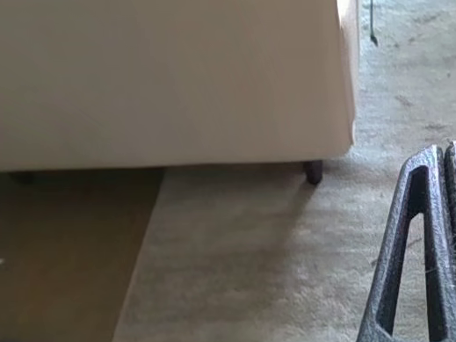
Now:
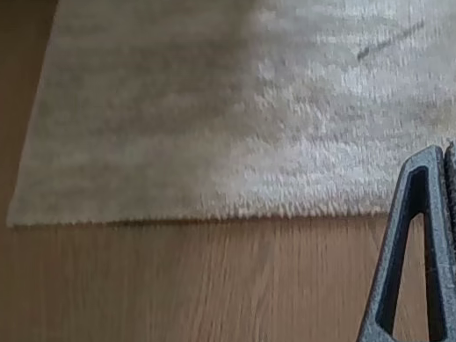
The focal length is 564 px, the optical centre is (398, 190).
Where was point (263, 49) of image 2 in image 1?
[300, 257]
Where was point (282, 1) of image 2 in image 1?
[316, 221]
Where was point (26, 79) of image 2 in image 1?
[122, 277]
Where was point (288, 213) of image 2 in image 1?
out of view
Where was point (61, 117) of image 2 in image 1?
[146, 307]
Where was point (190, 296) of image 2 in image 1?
out of view
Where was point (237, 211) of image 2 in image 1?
out of view
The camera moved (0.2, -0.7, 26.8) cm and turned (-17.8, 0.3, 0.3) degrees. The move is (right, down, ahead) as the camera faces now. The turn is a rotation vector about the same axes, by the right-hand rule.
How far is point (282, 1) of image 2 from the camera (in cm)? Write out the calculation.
Same point in image 1: (316, 221)
Lens distortion: small
Corrected for the turn = (316, 221) rotated by (17.8, -0.3, -0.3) degrees = (310, 43)
Shift in y = 43 − 1 = 42 px
Pixels from centre = 43 − 190 = -147 px
Depth = (focal length × move down − pixels from centre × move ahead) / shift = (564 × (-0.7) − (-147) × 26.8) / 42 = (-394.8 − (-3939.6)) / 42 = 3544.8 / 42 = 84.4 cm
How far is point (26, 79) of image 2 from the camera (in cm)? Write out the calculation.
Same point in image 1: (122, 277)
Lens distortion: small
Corrected for the turn = (122, 277) rotated by (17.8, -0.3, -0.3) degrees = (118, 102)
Shift in x = 118 − 26 = 92 px
Pixels from centre = 118 − 398 = -280 px
Depth = (focal length × move right − pixels from centre × move ahead) / shift = (564 × 0.2 − (-280) × 26.8) / 92 = (112.8 − (-7504)) / 92 = 7616.8 / 92 = 82.8 cm
